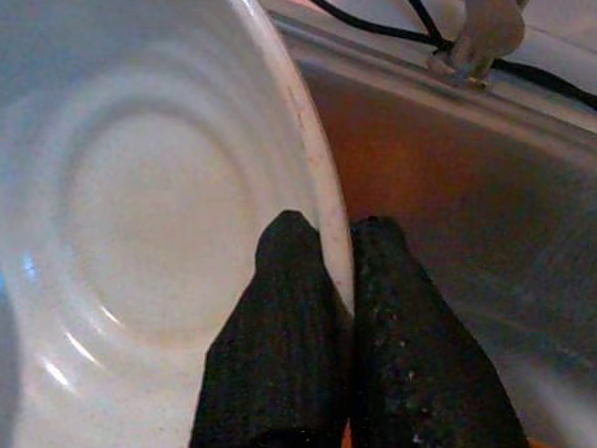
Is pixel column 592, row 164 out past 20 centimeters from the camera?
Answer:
Yes
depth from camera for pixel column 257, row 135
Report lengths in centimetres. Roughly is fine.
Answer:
11
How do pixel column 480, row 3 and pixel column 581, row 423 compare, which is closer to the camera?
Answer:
pixel column 480, row 3
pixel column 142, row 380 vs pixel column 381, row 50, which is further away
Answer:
pixel column 381, row 50
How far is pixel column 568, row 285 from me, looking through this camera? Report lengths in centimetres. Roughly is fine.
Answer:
36
